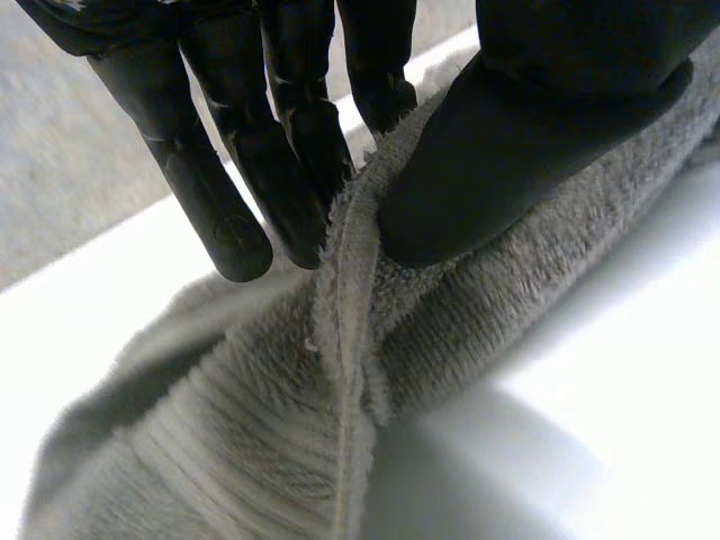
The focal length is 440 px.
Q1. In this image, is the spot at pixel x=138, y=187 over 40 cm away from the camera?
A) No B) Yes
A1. B)

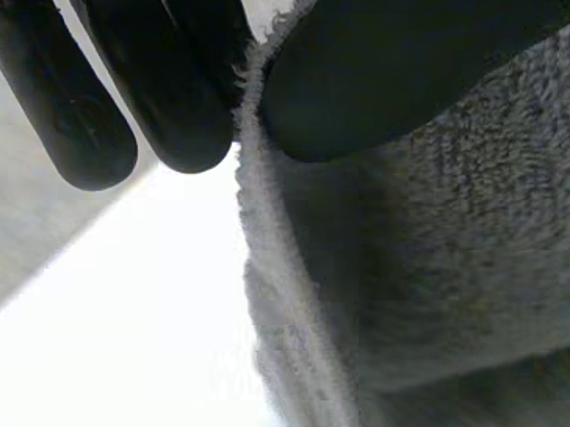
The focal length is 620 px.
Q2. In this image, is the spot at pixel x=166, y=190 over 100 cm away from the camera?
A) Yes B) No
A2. B)

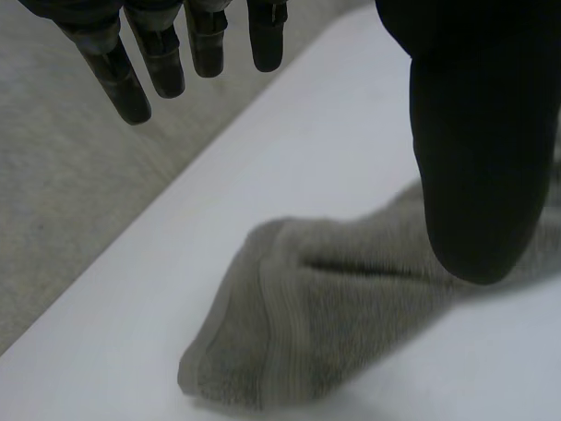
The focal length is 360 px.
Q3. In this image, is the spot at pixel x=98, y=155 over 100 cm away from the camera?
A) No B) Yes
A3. A)

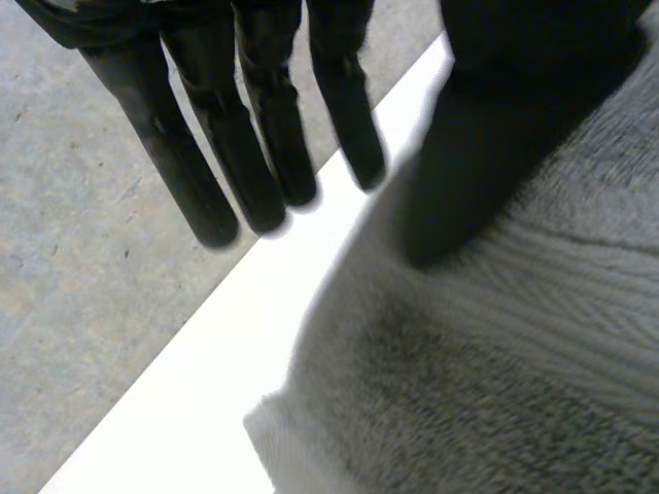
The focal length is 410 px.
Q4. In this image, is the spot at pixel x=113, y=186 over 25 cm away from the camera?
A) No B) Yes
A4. B)

